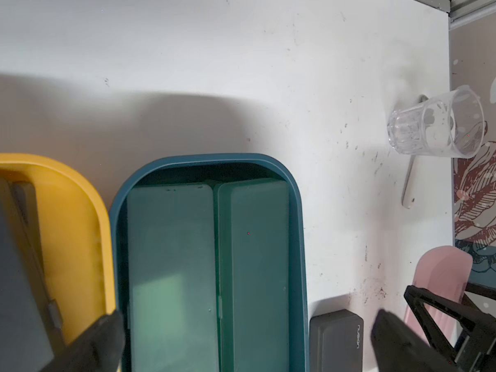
Right or left: which way to slide the gripper toward the black case near (336,329)? Looks like right.
Right or left: which way to slide the gripper toward the yellow tub near (70,233)? Looks like left.
camera image wise should i go up or down to be aiming at the black case near (336,329) Looks like down.
Compute the depth of the yellow tub near (70,233) in camera coordinates. Looks like 0.227 meters.
How far forward until the jaws are level with the black case near (336,329)? It's 0.153 meters.
